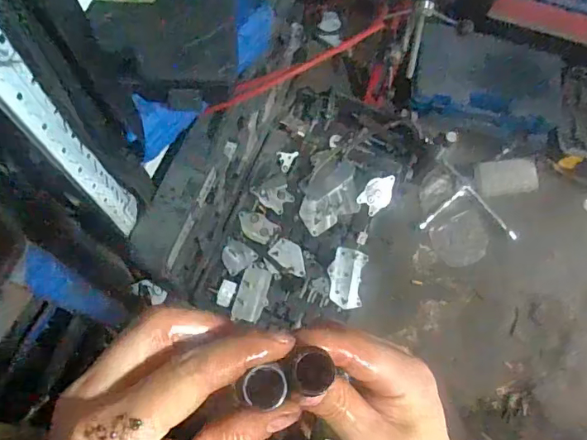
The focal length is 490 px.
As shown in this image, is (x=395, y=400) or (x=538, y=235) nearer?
(x=395, y=400)

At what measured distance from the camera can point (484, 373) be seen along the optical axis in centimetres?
144.8

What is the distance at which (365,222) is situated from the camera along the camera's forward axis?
1424mm

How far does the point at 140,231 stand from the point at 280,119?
0.704 m

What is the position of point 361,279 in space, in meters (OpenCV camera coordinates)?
(0.192, 0.175, 1.369)

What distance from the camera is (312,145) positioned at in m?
1.499

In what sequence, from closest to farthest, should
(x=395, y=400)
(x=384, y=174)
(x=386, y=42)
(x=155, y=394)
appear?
1. (x=155, y=394)
2. (x=395, y=400)
3. (x=386, y=42)
4. (x=384, y=174)

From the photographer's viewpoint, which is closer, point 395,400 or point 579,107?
point 395,400

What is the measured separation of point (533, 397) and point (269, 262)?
88.1 cm

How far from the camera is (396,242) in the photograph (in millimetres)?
1461

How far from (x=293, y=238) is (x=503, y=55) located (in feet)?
2.704

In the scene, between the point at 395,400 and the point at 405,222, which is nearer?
the point at 395,400

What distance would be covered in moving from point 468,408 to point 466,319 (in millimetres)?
269

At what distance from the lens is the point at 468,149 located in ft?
5.182

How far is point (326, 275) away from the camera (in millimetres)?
1355

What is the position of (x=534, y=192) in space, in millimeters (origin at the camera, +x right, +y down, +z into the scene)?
(773, -79, 1605)

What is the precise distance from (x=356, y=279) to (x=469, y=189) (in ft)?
1.661

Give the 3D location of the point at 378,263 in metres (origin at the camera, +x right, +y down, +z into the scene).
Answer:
(0.247, 0.133, 1.423)

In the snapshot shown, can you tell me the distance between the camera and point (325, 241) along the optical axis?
1.387m

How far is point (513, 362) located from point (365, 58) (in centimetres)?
108.3

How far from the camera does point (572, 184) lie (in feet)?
5.276

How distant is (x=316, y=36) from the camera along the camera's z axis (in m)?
1.590

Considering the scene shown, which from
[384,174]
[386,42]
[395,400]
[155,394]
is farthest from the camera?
[384,174]
